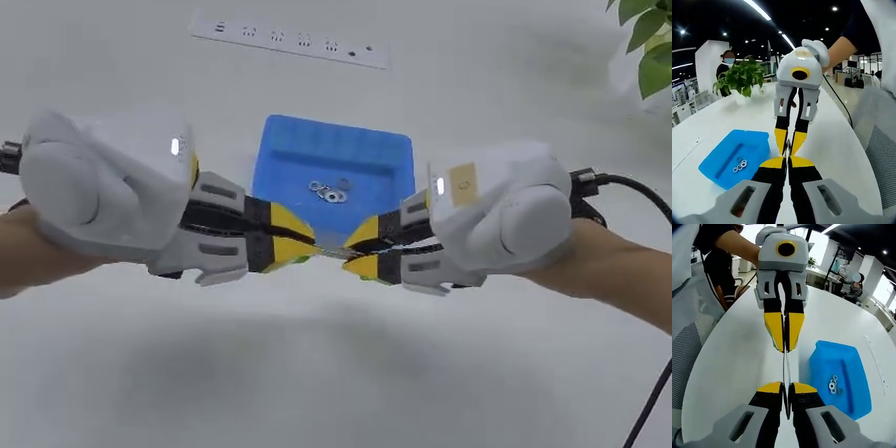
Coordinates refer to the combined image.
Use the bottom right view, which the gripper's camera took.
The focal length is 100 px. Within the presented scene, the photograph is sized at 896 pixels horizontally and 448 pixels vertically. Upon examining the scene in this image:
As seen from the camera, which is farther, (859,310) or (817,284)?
(817,284)

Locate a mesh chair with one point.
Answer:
[680, 345]

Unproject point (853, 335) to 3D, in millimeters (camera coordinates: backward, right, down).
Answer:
(-328, 283, -2)

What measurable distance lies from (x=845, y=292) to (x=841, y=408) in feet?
7.833

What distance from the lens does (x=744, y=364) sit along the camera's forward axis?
180 millimetres

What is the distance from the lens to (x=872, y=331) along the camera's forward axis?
0.413 meters

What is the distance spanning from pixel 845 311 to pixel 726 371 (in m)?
0.615

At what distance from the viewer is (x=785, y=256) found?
4.14 inches

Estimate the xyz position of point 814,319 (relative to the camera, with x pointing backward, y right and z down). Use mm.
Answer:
(-335, 106, -59)

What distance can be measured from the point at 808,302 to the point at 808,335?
221mm

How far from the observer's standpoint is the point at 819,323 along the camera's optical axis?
1.067ft

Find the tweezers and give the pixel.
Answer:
(784,373)

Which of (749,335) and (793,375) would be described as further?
(749,335)

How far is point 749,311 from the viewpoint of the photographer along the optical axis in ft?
0.974

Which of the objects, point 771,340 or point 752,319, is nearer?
point 771,340

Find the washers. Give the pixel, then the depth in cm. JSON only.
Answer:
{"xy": [834, 386], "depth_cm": 17.0}

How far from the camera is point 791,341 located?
11.3 cm

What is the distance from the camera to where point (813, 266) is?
7.748 ft

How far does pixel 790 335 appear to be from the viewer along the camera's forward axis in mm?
114

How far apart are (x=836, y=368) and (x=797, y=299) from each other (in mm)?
188
